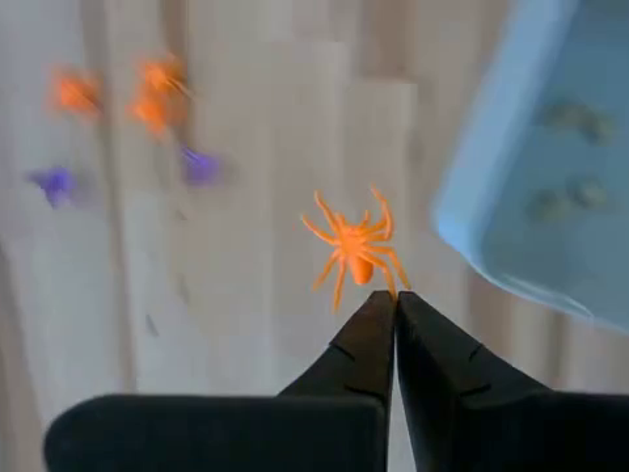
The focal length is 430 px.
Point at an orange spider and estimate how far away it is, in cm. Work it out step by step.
Location: (74, 89)
Edge pixels: (54, 88), (97, 97)
Apparent size = sqrt((97 - 54)^2 + (97 - 88)^2) = 44 px
Real size ≈ 2.3 cm
Distance = focal length * real size / apparent size = 430 * 2.3 / 44 = 22.5 cm
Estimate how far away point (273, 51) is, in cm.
25.2
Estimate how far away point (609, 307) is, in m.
0.253
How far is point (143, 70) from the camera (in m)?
0.241
